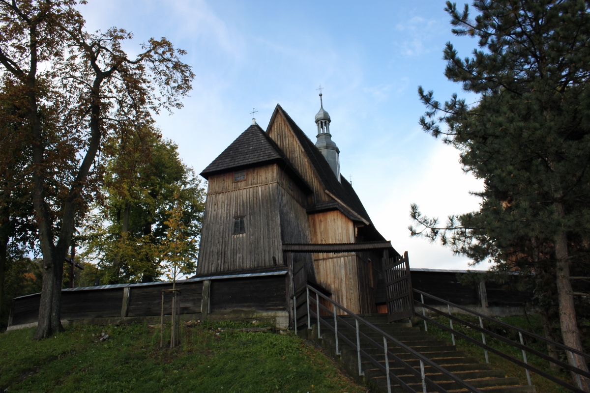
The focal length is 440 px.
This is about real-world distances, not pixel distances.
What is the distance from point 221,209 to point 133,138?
12.6ft

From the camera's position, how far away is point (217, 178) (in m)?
16.5

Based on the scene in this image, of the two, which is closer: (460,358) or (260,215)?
(460,358)

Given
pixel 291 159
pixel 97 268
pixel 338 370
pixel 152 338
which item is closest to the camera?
pixel 338 370

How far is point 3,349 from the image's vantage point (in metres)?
10.7

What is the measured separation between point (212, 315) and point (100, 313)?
3335mm

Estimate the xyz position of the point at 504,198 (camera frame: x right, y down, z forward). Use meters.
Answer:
(5.69, 0.06, 12.05)

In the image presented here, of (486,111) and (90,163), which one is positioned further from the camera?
(90,163)

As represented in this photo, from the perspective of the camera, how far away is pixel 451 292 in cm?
1471

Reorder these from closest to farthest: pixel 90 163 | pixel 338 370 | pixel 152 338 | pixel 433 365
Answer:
pixel 433 365 → pixel 338 370 → pixel 152 338 → pixel 90 163

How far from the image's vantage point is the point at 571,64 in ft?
28.6

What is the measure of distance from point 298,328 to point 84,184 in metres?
7.45

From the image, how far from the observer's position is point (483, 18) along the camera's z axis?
9859mm

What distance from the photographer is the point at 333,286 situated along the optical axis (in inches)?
628

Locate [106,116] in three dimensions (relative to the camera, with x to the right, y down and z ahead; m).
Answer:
(-5.97, -2.53, 14.07)

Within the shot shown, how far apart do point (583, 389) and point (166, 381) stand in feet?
25.8

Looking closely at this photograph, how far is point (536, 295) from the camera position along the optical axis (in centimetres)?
1143

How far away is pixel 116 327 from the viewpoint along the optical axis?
38.4ft

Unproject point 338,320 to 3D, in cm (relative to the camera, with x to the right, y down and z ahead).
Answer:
(99, 282, 1012)

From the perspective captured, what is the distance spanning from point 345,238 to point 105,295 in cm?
847

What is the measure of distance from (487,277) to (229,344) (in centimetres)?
608

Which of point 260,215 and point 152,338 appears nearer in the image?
point 152,338

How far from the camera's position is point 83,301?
41.4ft
